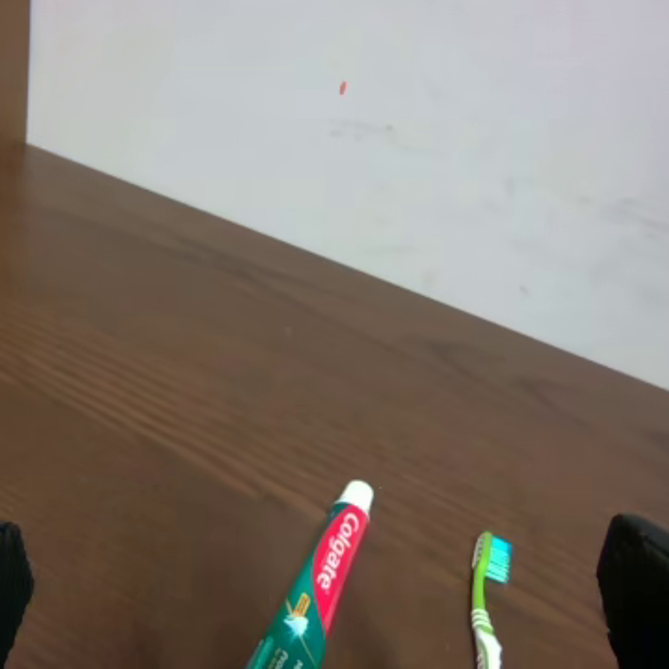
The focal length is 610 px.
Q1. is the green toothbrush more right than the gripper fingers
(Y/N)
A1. Y.

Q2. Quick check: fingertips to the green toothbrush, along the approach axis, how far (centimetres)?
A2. 17.3

